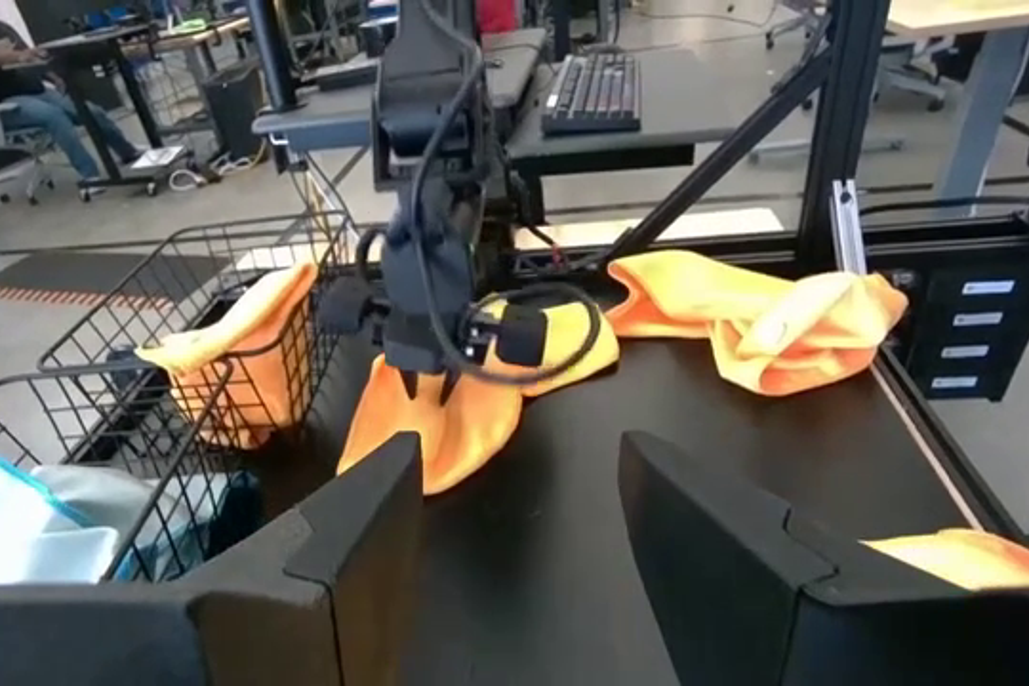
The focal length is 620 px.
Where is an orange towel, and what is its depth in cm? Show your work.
Position in the image: (256, 410)
Opposite edges: (228, 313), (292, 422)
Size in the image = √((292 − 228)² + (422 − 313)²) = 126 px
Actual size ≈ 11.2 cm
Distance from the camera = focal length × actual size / size in the image = 620 × 11.2 / 126 = 55.1 cm
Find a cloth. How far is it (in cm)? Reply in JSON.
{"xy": [797, 332], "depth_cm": 51.1}
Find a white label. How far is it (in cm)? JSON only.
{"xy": [984, 317], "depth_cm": 67.8}
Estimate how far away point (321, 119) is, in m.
1.028
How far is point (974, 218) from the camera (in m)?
0.677
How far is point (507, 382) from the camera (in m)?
0.469
